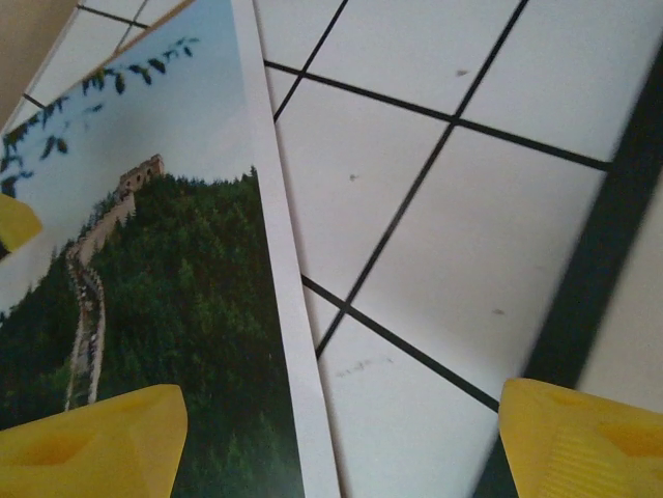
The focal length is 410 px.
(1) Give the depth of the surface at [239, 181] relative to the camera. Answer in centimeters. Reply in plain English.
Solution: From the lens, the surface at [239, 181] is about 23.4 centimeters away.
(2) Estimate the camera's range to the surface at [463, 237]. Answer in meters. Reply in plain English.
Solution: In this image, the depth of the surface at [463, 237] is roughly 0.172 meters.
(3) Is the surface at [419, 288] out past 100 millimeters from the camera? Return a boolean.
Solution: true
